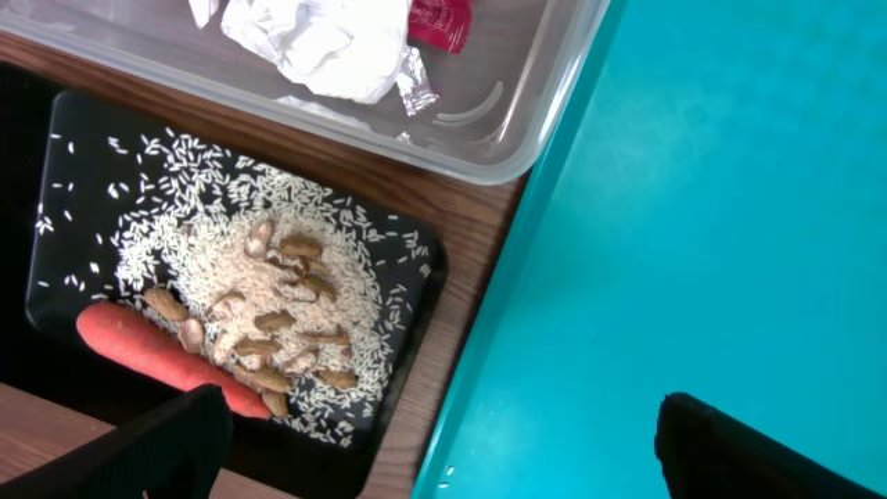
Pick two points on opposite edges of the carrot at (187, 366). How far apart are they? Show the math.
True span ≈ 12.8 cm
Endpoints: (81, 314), (266, 406)
Span in pixels = sqrt((266 - 81)^2 + (406 - 314)^2) = 207 px
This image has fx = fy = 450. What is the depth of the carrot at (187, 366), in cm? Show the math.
Depth = focal length * true span / span in pixels = 450 * 12.8 / 207 = 27.8 cm
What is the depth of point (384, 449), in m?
0.307
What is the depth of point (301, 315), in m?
0.275
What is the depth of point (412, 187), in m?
0.264
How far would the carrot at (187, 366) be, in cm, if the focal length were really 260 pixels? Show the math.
Depth = focal length * true span / span in pixels = 260 * 12.8 / 207 = 16.1 cm
